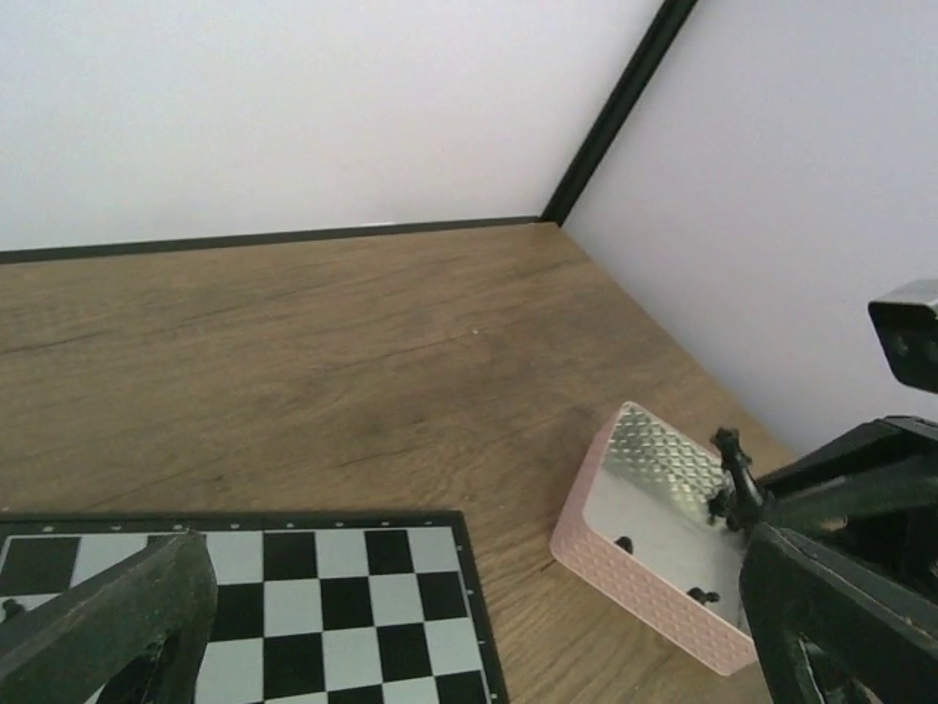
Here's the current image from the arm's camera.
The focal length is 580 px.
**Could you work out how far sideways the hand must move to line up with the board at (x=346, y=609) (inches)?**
3.1 inches left.

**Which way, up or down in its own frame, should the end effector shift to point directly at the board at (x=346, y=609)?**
Down.

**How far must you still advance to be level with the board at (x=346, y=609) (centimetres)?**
Approx. 17.6 centimetres.

